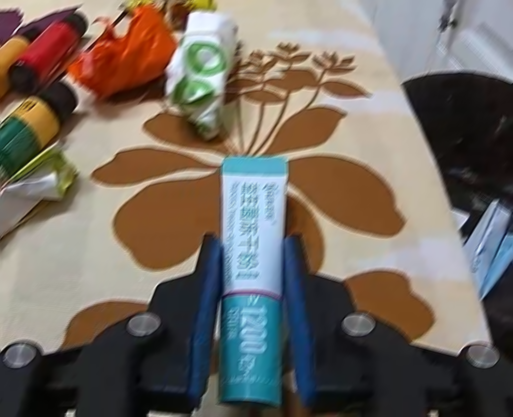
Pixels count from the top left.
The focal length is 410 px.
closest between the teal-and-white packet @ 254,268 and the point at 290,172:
the teal-and-white packet @ 254,268
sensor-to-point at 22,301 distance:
13.0 centimetres
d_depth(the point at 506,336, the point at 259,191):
7.3 centimetres
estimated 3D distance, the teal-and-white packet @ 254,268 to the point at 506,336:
18.8 centimetres
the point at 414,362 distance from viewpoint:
7.0 centimetres
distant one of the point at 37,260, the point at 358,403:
the point at 37,260
